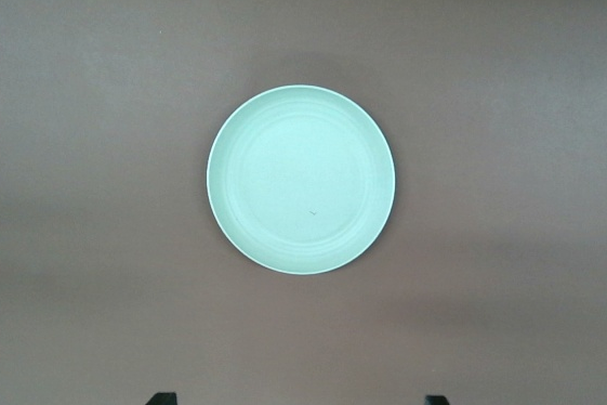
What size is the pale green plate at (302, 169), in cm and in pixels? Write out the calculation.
Real size ≈ 22.7 cm
Opposite edges: (300, 86), (300, 273)
Size in pixels = 273 - 86 = 187 px
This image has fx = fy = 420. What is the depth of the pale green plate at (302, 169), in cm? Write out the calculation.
Depth = focal length * real size / size in pixels = 420 * 22.7 / 187 = 51.0 cm
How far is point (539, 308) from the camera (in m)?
0.562
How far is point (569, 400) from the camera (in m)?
0.591
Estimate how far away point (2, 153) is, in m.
0.517
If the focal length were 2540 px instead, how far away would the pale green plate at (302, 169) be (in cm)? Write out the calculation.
Depth = focal length * real size / size in pixels = 2540 * 22.7 / 187 = 308.3 cm
